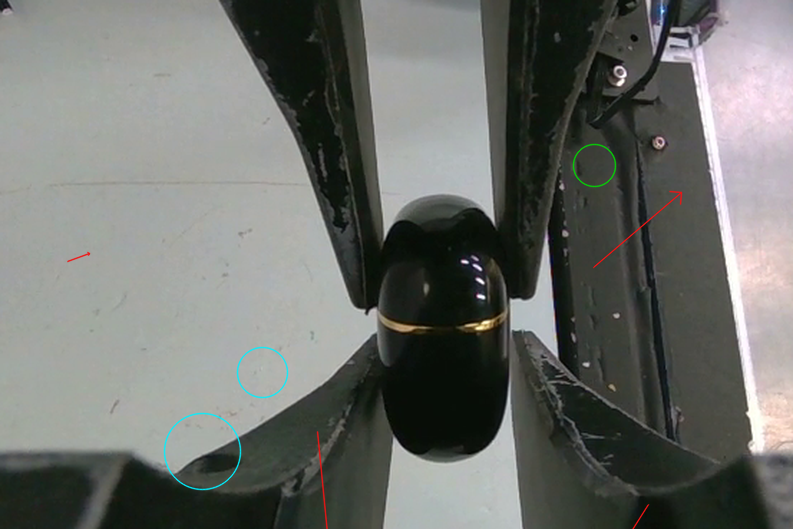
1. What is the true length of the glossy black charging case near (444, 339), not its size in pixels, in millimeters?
47
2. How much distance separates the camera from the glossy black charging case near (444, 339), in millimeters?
97
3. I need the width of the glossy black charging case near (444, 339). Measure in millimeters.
22
